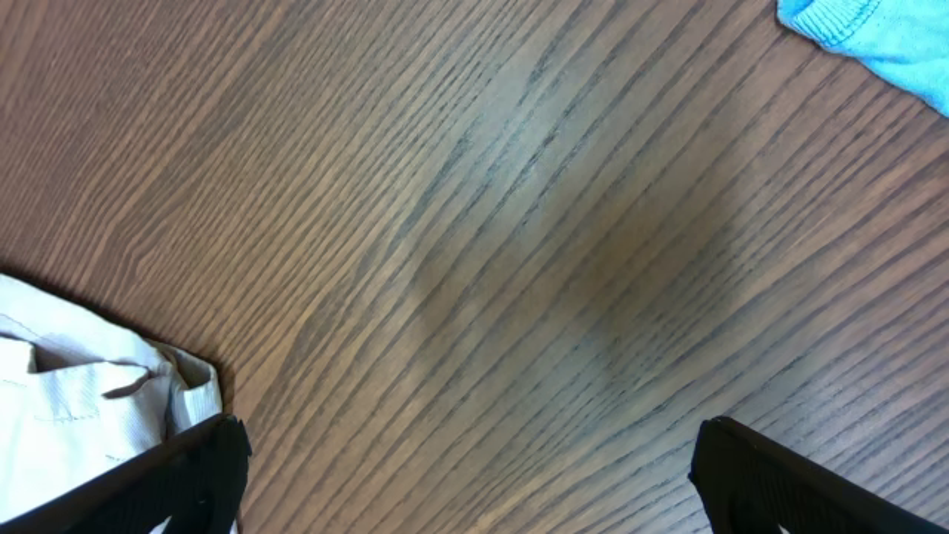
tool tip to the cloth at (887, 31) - 7.3 inches.
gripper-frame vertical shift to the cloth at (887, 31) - Up 3.0 inches.
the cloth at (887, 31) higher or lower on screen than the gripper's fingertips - Higher.
